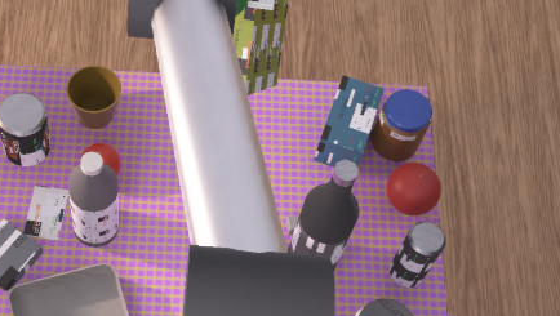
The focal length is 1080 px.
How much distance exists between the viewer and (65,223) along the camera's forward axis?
1.62 m

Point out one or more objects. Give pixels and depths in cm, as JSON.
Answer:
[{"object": "card", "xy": [45, 213], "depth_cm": 162.6}, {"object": "cup", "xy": [93, 96], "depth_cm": 172.4}]

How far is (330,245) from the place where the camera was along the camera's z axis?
1502 mm

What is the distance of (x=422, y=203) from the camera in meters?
1.65

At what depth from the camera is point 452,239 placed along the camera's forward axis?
105.95 inches

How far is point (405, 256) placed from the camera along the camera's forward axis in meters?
1.57

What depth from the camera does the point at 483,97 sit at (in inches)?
113.96

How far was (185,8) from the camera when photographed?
42.16 inches

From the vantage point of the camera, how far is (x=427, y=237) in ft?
5.05
